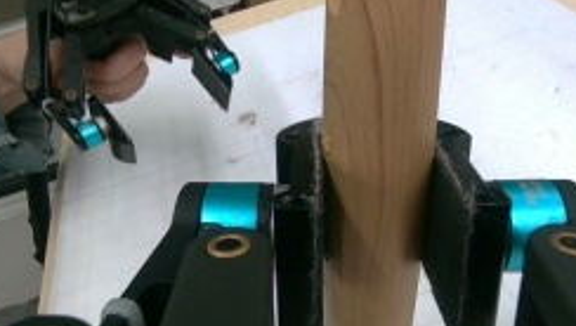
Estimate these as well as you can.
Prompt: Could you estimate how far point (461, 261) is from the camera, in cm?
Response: Around 7.7 cm.

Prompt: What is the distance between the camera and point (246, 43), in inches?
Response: Maybe 22.8 in.

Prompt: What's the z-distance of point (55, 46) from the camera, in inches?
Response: Around 12.6 in.

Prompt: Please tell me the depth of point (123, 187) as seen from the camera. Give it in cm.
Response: 43.6 cm.

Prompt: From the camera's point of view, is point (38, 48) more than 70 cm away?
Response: No

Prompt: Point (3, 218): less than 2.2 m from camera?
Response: Yes

